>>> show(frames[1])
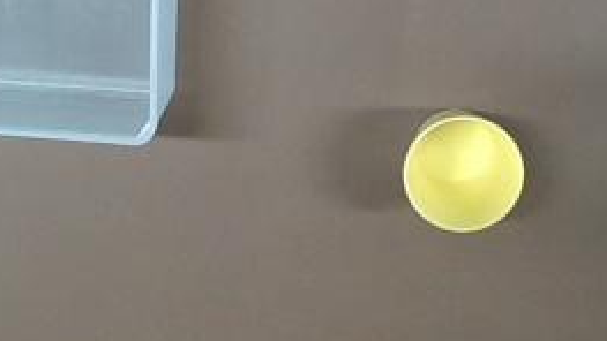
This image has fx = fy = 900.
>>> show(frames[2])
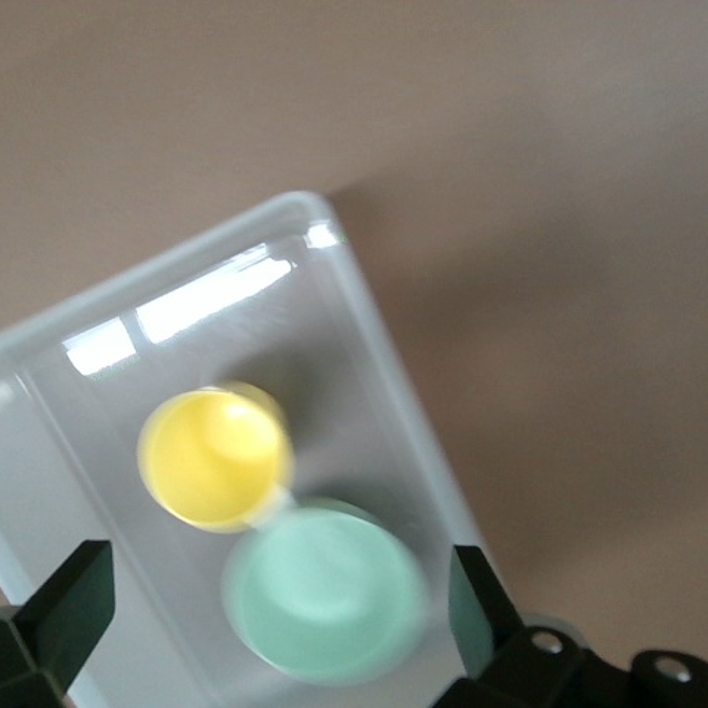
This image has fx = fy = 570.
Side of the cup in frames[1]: right.
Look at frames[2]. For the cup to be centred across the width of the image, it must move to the right.
